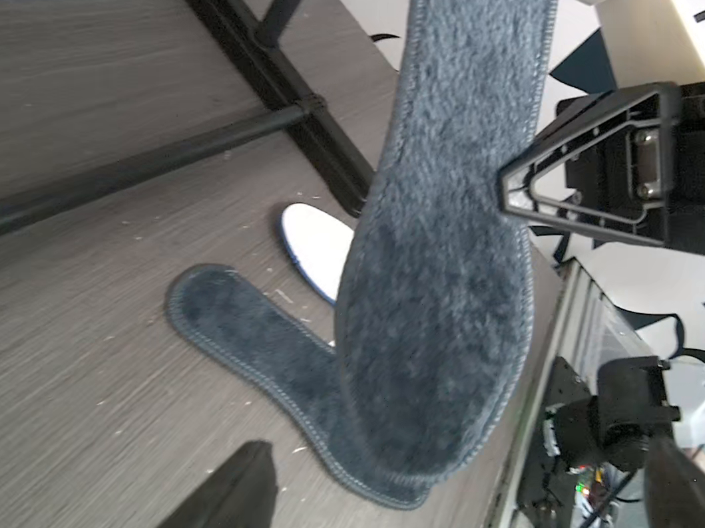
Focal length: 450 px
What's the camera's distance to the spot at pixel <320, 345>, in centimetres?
40.1 cm, roughly.

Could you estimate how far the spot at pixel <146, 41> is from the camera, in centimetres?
It's about 44.0 cm away.

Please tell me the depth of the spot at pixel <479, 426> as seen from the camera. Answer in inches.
7.9 in or so.

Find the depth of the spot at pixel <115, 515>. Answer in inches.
Its depth is about 11.8 in.

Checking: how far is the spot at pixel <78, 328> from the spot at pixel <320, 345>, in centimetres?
It's about 16.2 cm.

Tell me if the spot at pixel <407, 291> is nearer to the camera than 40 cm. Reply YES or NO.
YES

